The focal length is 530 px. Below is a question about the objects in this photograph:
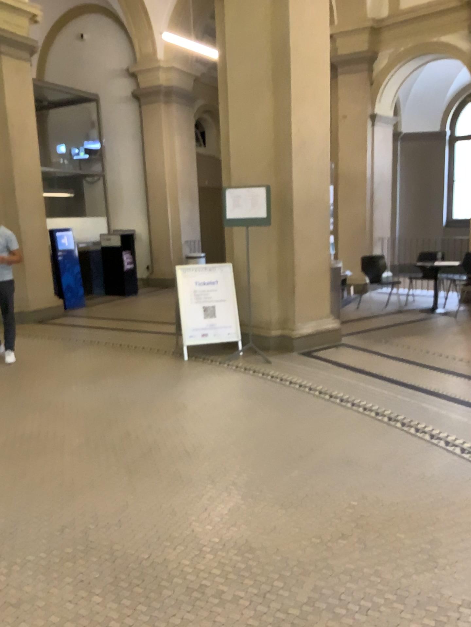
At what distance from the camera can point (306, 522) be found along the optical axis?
8.56 feet

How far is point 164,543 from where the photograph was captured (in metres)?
2.48

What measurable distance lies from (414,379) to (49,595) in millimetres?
3496

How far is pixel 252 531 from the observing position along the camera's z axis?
255 cm

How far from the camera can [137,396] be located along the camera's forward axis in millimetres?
4535

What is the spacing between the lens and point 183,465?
10.7 ft

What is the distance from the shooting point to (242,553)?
2.38 m

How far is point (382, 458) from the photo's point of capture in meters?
3.25

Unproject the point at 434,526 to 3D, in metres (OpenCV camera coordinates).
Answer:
(0.95, 1.04, 2.54)

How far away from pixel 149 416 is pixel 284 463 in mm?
1291

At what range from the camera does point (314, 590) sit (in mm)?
2143

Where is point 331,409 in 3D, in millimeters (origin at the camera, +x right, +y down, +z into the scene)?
(739, 761, 4109)

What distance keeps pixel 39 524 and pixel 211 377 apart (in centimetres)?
246

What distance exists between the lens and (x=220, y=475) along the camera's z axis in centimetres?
312

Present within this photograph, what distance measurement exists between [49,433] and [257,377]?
6.33 feet

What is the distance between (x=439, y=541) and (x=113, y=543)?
1.52m

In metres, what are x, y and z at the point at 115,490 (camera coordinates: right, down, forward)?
(-0.69, 1.01, 2.99)
